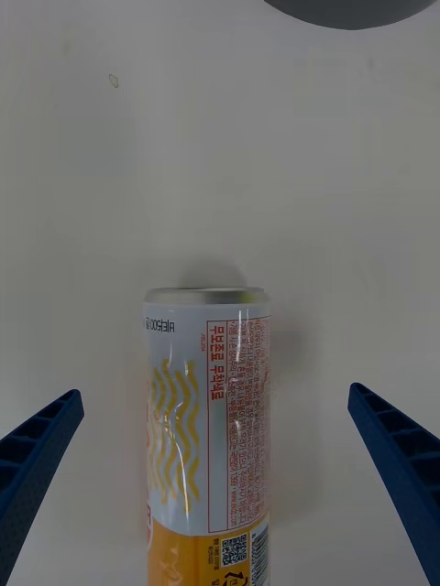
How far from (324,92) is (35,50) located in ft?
0.451

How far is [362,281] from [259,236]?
57 millimetres

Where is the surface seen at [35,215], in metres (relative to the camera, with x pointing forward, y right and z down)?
(0.166, -0.085, -0.037)

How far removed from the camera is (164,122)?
17.0 cm

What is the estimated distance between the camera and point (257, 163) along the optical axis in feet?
0.575

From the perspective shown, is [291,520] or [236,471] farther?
[291,520]

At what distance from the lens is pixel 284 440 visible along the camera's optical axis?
18.0cm

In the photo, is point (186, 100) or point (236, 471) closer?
point (236, 471)

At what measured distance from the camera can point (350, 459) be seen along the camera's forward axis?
0.183 m

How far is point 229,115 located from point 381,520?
0.220m

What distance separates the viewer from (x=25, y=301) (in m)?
0.167

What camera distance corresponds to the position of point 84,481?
17.3 cm

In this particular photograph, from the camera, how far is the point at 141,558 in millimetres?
177

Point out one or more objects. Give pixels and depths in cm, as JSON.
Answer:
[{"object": "slim can", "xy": [207, 416], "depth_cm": 12.6}]

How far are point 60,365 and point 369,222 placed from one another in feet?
0.546

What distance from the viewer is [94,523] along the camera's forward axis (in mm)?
174

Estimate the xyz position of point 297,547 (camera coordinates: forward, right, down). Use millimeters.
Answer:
(183, 40, 130)
